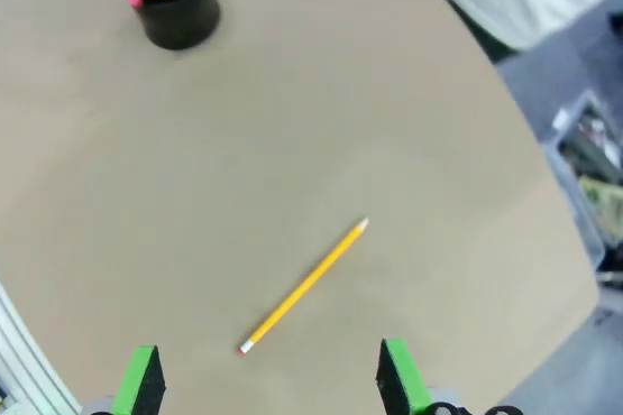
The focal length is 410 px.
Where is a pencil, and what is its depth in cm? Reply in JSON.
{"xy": [357, 231], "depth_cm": 39.1}
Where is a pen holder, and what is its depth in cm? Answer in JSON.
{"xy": [180, 19], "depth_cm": 31.9}
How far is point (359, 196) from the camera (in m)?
0.39
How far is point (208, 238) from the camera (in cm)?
39.3
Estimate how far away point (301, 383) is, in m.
0.40
